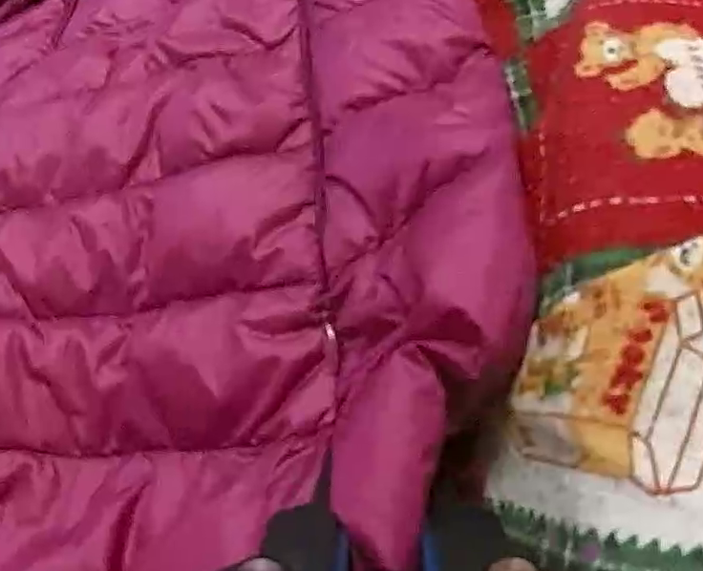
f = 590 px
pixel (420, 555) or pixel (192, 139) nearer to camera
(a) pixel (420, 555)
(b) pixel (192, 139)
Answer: a
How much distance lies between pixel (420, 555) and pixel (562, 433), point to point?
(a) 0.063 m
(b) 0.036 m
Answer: b
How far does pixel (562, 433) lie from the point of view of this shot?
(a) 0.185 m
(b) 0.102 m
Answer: b
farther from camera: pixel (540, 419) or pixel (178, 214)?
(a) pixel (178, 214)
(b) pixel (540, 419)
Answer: a
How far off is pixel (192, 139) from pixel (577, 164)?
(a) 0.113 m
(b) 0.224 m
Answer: a
